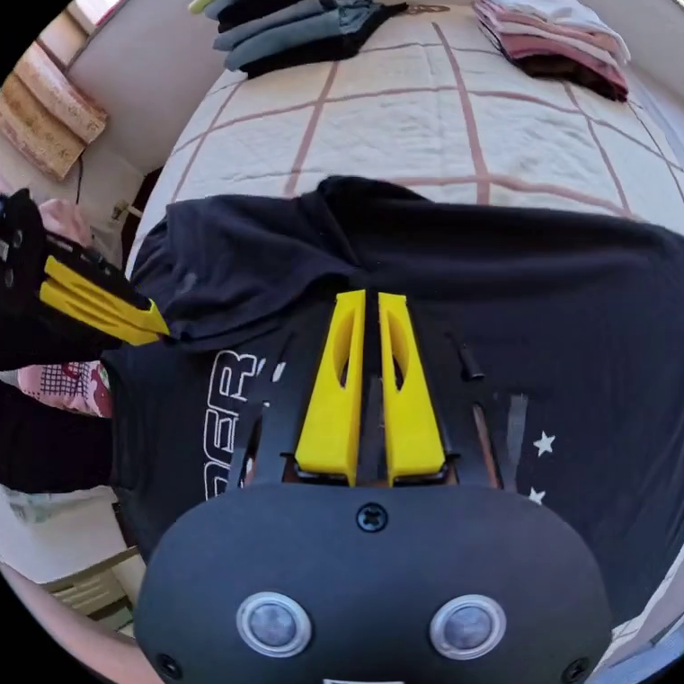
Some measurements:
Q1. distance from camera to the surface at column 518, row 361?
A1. 14.1cm

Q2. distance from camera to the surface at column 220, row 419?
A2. 19.9cm

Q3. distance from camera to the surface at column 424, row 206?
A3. 15.3cm

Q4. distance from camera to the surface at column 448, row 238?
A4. 15.7cm

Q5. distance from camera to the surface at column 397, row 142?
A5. 18.4cm

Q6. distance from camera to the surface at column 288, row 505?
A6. 5.0cm

